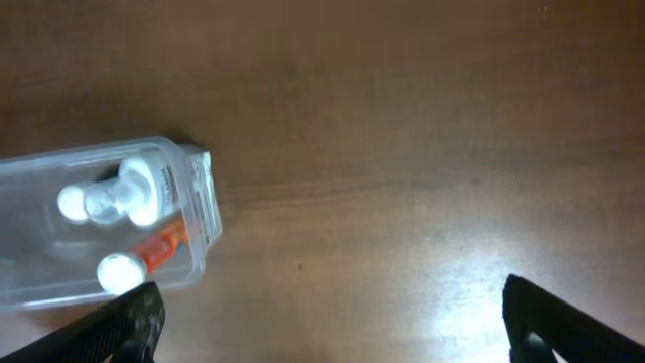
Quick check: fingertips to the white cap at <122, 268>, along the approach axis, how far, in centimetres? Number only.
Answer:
12.6
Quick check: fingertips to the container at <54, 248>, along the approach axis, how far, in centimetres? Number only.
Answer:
25.0
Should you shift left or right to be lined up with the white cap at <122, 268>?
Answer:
left
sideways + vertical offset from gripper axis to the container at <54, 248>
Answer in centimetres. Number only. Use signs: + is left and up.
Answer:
32.4, -16.8
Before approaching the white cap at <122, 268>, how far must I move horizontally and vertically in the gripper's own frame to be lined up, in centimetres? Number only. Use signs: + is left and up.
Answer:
15.3, -9.4
